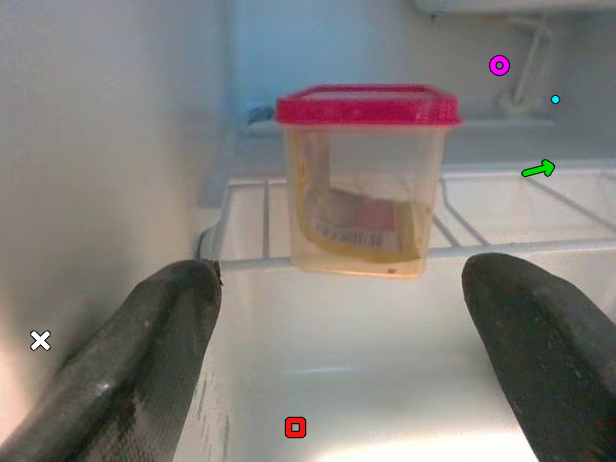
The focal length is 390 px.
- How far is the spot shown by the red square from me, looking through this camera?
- 29.8 cm, roughly.
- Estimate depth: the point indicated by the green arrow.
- Around 28.4 cm.
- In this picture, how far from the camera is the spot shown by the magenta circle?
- Somewhere near 35.5 cm.
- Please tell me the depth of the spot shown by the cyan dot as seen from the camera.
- The camera is 36.7 cm from the spot shown by the cyan dot.
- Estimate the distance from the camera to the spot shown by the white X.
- It's about 6.3 cm away.
